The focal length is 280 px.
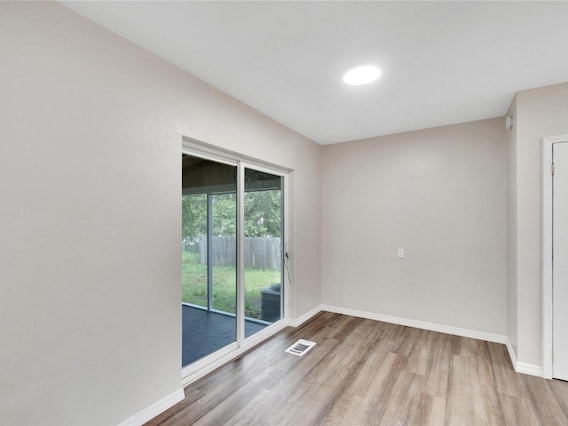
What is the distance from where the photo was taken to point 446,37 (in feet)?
6.01

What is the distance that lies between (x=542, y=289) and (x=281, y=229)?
2711mm

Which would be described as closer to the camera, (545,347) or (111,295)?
(111,295)

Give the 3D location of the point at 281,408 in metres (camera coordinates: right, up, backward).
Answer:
(-0.02, -1.47, -2.11)

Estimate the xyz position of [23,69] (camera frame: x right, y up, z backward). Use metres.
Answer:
(-1.33, 0.73, -1.46)

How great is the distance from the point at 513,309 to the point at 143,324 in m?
3.40

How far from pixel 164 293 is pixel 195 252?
0.54 meters

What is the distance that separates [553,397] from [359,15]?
125 inches

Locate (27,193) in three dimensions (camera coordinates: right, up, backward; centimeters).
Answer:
(-132, 10, -147)

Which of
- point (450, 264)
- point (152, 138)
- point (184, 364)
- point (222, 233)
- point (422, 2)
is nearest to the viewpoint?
point (422, 2)

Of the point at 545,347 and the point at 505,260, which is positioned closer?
the point at 545,347

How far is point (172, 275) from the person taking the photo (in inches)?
86.3

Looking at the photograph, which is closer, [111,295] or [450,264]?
[111,295]

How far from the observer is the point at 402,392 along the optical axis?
229 centimetres

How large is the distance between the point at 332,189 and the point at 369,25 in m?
2.75

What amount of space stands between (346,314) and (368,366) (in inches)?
57.6

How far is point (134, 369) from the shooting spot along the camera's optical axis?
6.28 feet

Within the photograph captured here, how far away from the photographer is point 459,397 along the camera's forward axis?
2.21m

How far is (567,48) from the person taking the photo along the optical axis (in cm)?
194

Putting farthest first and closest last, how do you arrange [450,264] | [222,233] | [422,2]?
[450,264], [222,233], [422,2]

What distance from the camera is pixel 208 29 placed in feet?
5.84

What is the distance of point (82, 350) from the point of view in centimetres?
167

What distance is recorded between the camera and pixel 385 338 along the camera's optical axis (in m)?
3.33
